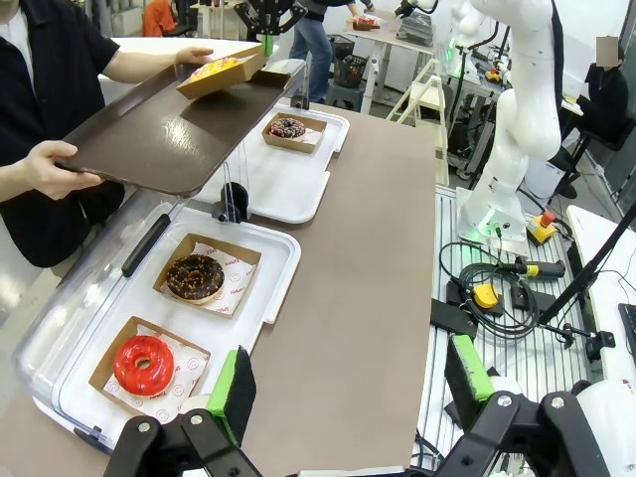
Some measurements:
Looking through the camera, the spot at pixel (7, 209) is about 19.1 inches away.
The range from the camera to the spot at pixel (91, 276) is 13.9 inches.
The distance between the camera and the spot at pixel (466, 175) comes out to 94.1 inches.
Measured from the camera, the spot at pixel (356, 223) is 28.7 inches away.
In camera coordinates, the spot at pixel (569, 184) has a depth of 102.5 inches.
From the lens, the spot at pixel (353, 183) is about 32.1 inches away.
